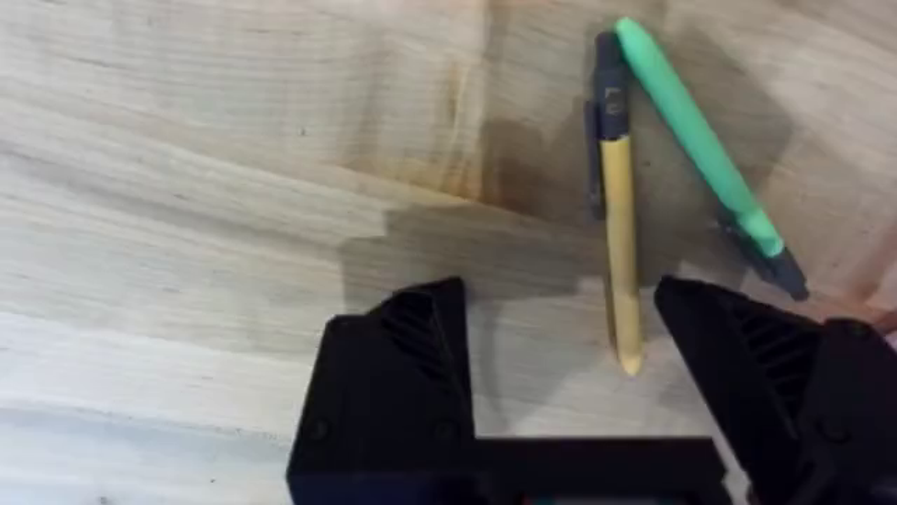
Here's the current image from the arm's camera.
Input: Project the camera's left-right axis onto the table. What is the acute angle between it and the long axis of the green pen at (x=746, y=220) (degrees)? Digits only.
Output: 47
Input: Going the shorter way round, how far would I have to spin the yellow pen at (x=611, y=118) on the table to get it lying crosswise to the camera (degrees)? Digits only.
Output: 76
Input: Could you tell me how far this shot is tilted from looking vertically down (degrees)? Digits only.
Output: 30
